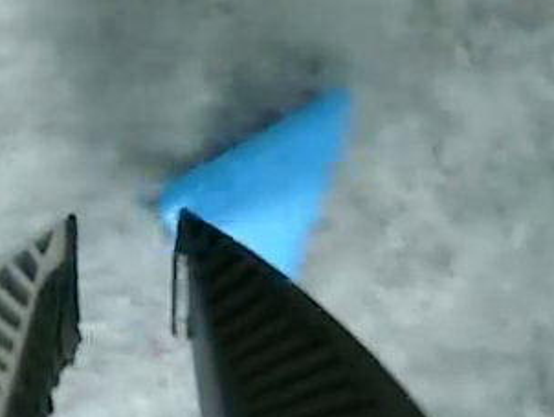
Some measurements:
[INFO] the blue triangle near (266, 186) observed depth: 0.143 meters
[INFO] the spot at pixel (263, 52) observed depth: 0.135 meters
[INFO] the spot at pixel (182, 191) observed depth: 0.142 meters
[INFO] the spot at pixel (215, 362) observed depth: 0.099 meters
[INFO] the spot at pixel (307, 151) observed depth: 0.141 meters
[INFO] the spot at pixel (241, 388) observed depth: 0.094 meters
